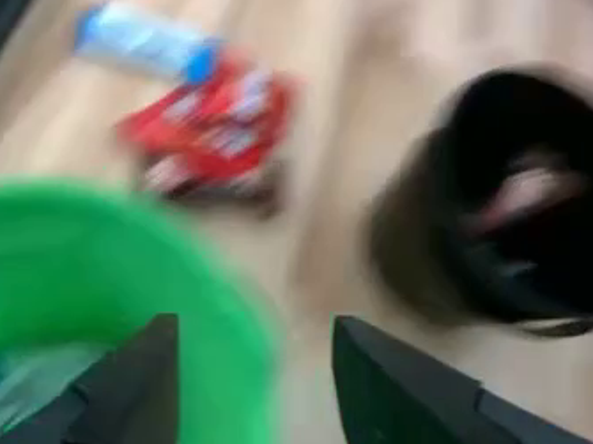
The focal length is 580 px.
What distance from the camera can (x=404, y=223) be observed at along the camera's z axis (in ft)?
1.076

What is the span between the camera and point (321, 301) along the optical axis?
14.94 inches

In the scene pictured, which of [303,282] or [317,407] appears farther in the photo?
[303,282]

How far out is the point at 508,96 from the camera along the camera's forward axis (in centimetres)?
36.0

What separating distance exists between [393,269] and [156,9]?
25.0 cm

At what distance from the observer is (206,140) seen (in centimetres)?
37.1

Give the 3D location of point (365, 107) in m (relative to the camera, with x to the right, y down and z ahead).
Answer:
(0.050, -0.087, 0.451)

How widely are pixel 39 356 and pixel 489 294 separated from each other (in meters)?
0.226

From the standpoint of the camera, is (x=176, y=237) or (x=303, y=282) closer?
(x=176, y=237)

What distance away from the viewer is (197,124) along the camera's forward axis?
1.222ft

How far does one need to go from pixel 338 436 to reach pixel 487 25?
1.234 ft

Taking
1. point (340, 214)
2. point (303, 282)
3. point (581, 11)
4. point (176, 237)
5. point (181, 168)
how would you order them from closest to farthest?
1. point (176, 237)
2. point (181, 168)
3. point (303, 282)
4. point (340, 214)
5. point (581, 11)

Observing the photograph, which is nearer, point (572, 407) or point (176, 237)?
point (176, 237)

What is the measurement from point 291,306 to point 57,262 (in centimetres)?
16.7

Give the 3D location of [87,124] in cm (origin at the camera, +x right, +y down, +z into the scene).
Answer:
(-13.7, -6.4, 36.2)

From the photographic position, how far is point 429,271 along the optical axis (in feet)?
1.042

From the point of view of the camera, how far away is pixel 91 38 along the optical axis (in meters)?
0.376

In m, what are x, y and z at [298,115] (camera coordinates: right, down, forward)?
(0.000, -0.077, 0.426)

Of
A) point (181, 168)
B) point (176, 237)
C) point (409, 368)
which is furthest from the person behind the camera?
point (181, 168)

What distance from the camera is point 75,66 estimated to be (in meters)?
0.374

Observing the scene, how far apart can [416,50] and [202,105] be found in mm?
204

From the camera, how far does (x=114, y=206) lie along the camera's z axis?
0.211 m

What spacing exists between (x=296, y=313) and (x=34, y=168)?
18.9cm
